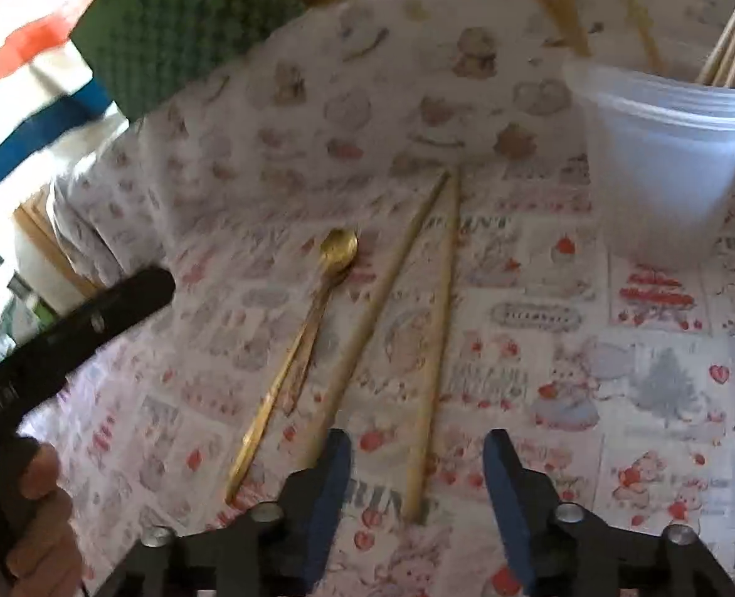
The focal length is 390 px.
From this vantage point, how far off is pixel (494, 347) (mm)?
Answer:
Approximately 166 millimeters.
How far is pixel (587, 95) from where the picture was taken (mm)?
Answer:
120 millimeters or so.
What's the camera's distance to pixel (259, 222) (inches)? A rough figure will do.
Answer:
Close to 13 inches.
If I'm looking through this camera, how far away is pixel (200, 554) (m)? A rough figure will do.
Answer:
I'd estimate 0.07 meters.
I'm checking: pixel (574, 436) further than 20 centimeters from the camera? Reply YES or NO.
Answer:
NO
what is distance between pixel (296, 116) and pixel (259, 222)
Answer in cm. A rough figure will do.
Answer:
Estimated: 11 centimeters.
